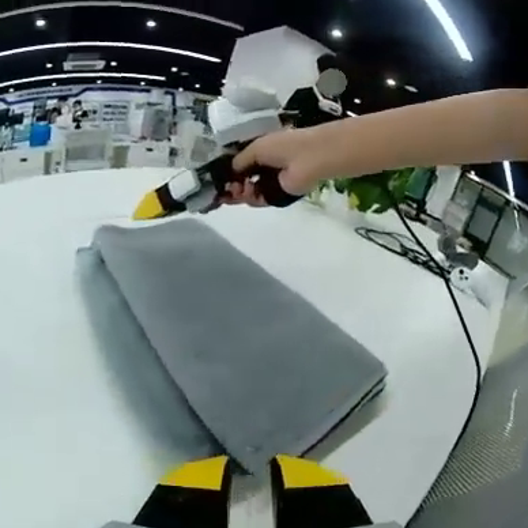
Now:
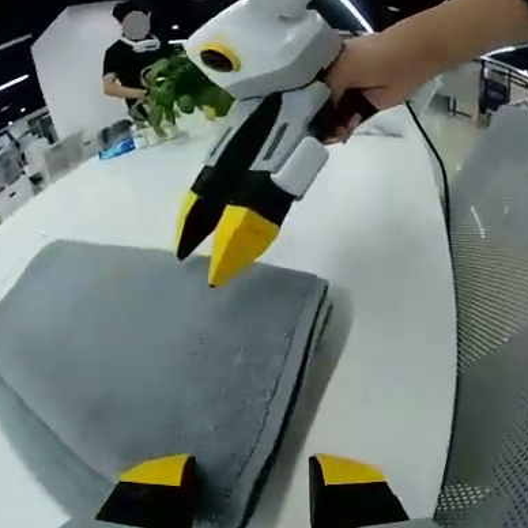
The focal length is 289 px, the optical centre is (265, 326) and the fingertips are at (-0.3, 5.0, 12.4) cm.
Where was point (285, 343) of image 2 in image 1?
[343, 393]
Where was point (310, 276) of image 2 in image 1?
[379, 362]
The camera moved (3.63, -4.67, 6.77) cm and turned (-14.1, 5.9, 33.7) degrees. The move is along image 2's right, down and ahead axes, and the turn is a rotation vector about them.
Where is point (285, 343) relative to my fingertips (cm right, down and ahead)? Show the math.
Same point in image 1: (343, 393)
Lens distortion: small
Without the rotation = (343, 393) rotated by (14.1, -5.9, -33.7) degrees = (316, 280)
Disparity in y = 280 - 343 = -63 px
Pixels from centre = 280 - 326 = -46 px
Depth = (focal length · move down - pixels from centre · move ahead) / disparity = (289 · (-4.67) - (-46) · 6.77) / (-63) = (-1349.63 - (-311.42)) / (-63) = -1038.21 / (-63) = 16.5 cm
Right of the camera = (x - centre x) · depth / focal length = (285 - 265) · 16.5 / 289 = 1.1 cm
Down from the camera = (y - centre y) · depth / focal length = (343 - 326) · 16.5 / 289 = 1.0 cm
Offset = (right, down, depth) - fingertips = (1.1, 1.0, 16.5) - (-0.3, 5.0, 12.4) = (1.4, -4.0, 4.1) cm
Between the fingers? no
